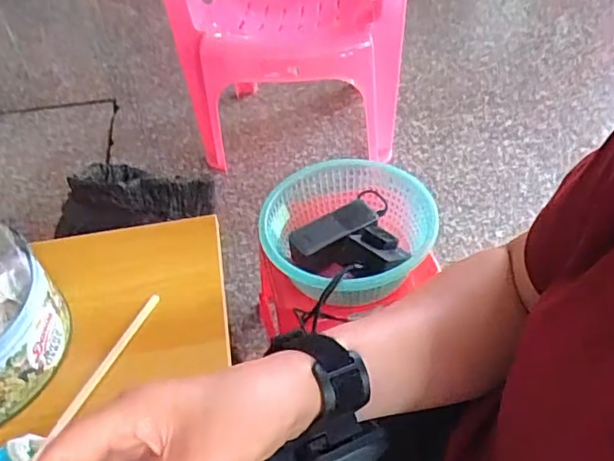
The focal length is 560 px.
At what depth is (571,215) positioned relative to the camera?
1.021 feet

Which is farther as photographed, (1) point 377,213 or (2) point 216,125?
(2) point 216,125

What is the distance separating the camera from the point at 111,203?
0.92 m

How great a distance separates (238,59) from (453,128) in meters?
0.55

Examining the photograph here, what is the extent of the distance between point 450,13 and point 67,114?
44.82 inches

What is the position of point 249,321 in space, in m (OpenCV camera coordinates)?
(-0.110, 0.178, 1.056)

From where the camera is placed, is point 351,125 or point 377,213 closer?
point 377,213

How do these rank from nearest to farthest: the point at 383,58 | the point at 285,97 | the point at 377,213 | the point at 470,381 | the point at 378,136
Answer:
1. the point at 470,381
2. the point at 377,213
3. the point at 383,58
4. the point at 378,136
5. the point at 285,97

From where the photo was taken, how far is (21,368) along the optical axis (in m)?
0.42

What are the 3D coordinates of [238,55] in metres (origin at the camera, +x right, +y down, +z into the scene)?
(-0.135, -0.337, 1.172)

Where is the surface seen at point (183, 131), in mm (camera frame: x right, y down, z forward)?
(-314, -241, 1466)

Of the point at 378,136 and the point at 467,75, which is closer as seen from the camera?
the point at 378,136

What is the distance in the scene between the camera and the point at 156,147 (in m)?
1.40

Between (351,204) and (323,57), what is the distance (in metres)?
0.45

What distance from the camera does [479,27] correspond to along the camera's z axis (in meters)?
1.68

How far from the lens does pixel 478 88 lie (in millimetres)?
1492

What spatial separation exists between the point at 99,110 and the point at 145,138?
170 mm

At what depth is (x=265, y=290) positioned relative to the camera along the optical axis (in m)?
1.05

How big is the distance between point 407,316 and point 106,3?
179.6 cm

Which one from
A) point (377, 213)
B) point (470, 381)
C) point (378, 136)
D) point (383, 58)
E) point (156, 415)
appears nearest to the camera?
point (156, 415)

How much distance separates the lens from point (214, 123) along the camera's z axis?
1.30 metres

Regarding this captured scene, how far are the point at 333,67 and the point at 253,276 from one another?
1.465 feet

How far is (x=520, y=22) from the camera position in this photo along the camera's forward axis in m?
1.72
